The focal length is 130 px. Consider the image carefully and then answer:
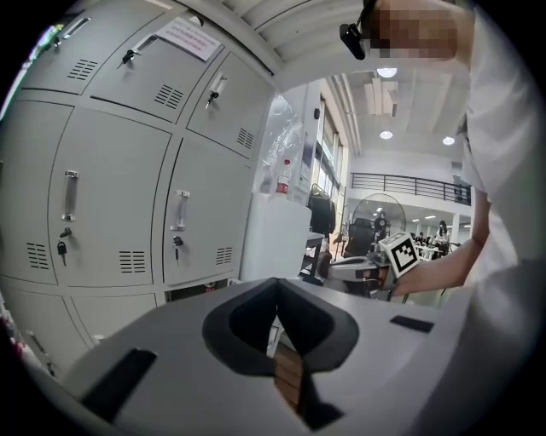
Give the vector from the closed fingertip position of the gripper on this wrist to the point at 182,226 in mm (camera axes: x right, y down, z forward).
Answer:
(-271, -29, 213)

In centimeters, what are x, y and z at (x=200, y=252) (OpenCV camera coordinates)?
(-24.1, 11.2, 37.3)

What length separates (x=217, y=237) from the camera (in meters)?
0.417

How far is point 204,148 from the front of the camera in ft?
1.088

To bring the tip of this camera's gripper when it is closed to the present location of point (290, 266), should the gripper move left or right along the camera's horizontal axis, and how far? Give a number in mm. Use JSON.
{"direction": "right", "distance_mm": 88}

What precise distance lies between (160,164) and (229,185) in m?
0.219

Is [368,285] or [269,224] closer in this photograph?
[368,285]

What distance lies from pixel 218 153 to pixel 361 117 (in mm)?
6114

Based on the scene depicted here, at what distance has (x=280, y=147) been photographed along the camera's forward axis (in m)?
0.739

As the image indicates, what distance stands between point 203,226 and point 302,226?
59.1cm

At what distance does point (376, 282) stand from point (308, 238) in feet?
3.095

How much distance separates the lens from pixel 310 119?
1.765 meters

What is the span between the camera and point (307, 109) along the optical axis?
1649 mm

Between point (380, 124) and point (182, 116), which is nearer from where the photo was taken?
point (182, 116)

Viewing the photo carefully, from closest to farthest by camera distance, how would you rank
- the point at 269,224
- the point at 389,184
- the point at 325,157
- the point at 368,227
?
the point at 269,224
the point at 368,227
the point at 325,157
the point at 389,184

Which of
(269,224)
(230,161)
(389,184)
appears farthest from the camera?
(389,184)

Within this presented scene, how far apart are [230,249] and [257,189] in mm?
371

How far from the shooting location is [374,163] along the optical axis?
4.504 m

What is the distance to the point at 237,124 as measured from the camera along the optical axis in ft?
1.309

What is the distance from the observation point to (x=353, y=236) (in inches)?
87.17

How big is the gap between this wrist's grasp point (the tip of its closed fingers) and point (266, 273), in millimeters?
522

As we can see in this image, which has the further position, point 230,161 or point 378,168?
point 378,168

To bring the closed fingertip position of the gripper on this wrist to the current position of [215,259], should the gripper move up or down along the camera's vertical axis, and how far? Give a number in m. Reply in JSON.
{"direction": "down", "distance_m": 0.094}

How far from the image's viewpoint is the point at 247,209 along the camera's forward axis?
509 millimetres

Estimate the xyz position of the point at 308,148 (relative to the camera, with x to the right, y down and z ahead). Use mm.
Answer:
(505, -1054, 1788)

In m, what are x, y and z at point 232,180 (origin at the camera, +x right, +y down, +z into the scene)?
(-0.150, -0.130, 0.432)

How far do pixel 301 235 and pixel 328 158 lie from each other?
350.4 cm
